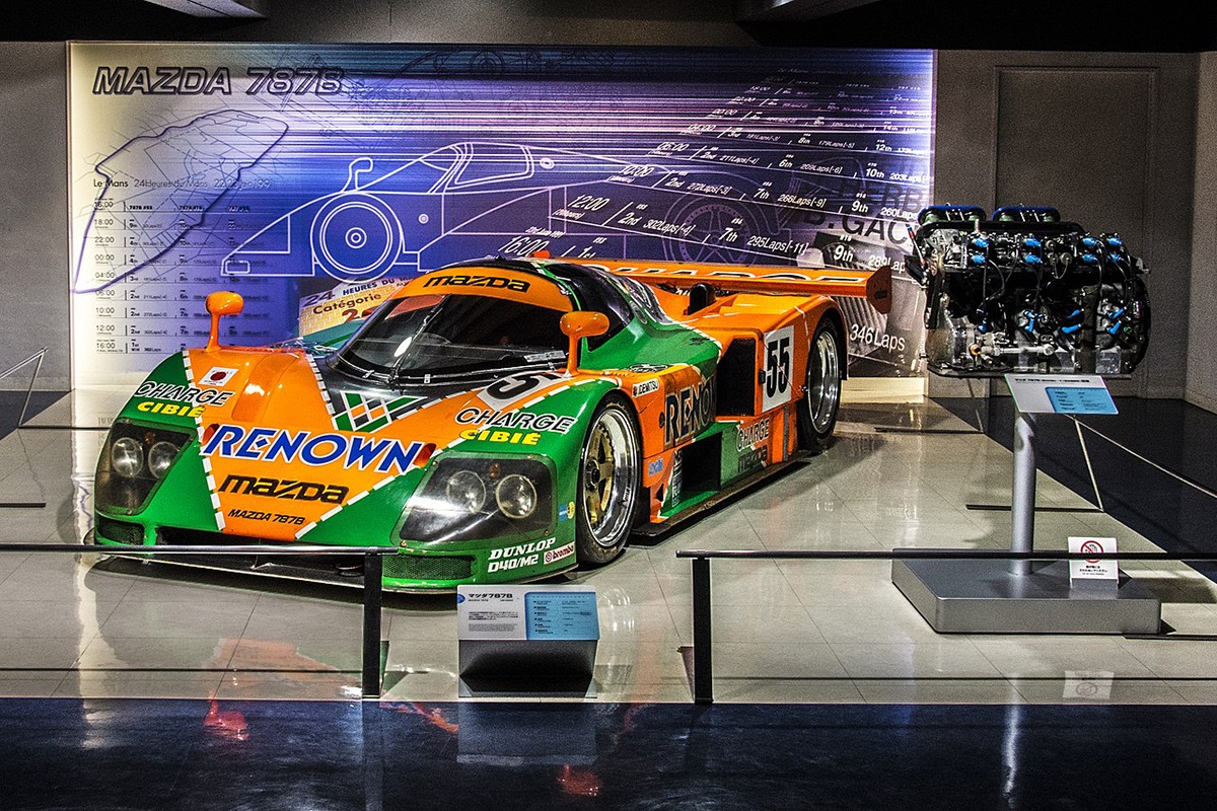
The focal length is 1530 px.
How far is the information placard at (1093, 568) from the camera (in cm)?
591.0
